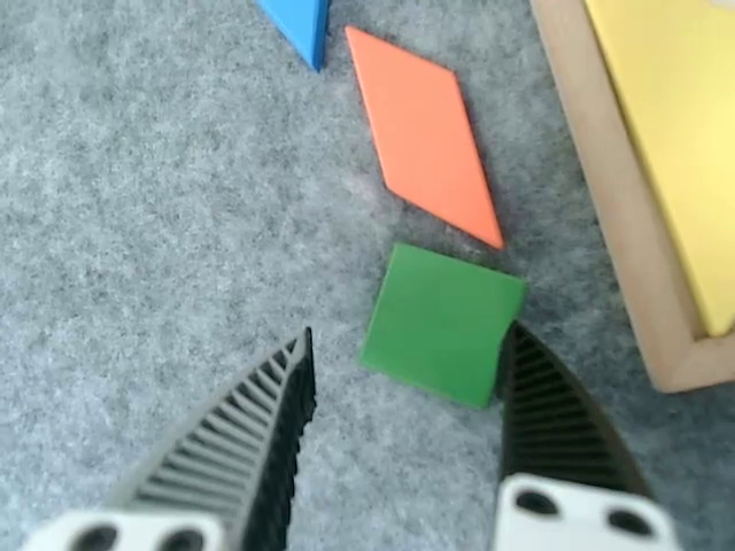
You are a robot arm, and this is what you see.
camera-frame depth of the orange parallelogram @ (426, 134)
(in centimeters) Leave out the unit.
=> 13.8
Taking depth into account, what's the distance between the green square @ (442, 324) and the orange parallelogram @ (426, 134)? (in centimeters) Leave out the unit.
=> 5.0
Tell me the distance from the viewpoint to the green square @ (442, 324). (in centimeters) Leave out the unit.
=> 13.5
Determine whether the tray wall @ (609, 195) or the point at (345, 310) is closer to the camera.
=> tray wall @ (609, 195)
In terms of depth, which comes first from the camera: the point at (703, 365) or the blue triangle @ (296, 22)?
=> point at (703, 365)
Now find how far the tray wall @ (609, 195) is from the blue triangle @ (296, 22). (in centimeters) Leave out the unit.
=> 9.8
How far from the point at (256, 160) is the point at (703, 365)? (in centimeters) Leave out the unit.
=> 13.1
